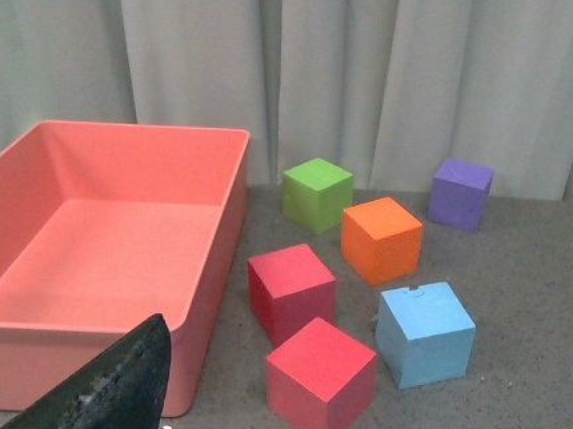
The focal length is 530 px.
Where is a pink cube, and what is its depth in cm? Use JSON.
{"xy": [320, 376], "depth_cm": 37.6}
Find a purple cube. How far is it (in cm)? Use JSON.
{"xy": [463, 183], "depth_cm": 62.2}
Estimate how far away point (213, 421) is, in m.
0.41
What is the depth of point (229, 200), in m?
0.52
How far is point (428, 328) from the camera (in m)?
0.42
